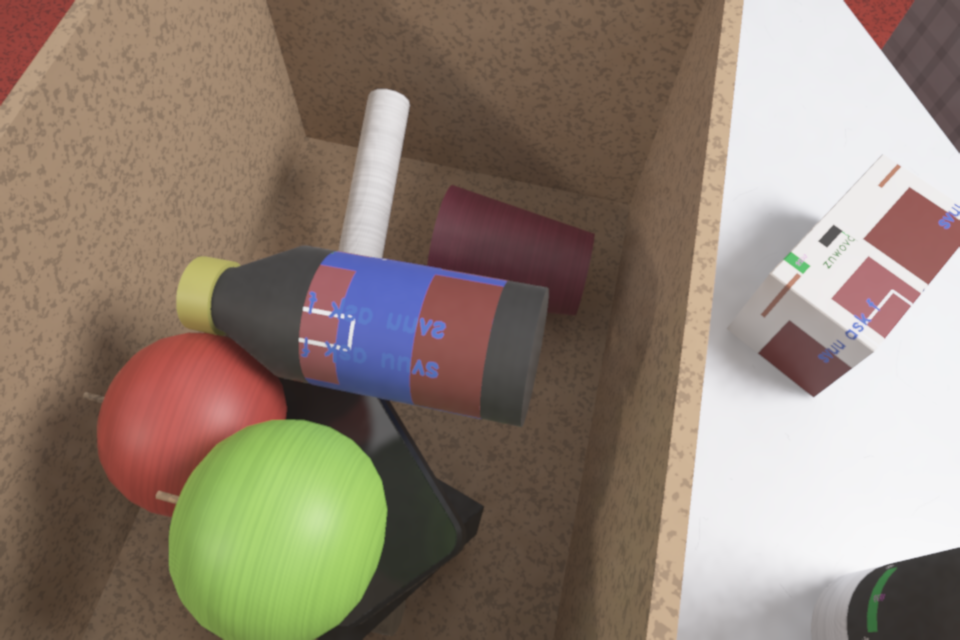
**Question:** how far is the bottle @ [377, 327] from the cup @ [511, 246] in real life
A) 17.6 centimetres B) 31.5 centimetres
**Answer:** A

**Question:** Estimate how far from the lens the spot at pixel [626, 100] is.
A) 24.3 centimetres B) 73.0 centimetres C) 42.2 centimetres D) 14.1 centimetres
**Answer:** C

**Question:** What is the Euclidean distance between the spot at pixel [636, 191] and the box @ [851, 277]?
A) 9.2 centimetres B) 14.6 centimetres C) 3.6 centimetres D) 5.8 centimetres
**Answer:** B

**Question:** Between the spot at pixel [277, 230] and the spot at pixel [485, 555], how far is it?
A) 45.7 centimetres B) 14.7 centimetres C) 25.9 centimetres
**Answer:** C

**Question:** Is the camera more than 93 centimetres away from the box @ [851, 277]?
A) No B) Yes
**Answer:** A

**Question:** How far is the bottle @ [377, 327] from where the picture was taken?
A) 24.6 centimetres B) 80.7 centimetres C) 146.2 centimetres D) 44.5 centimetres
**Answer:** A

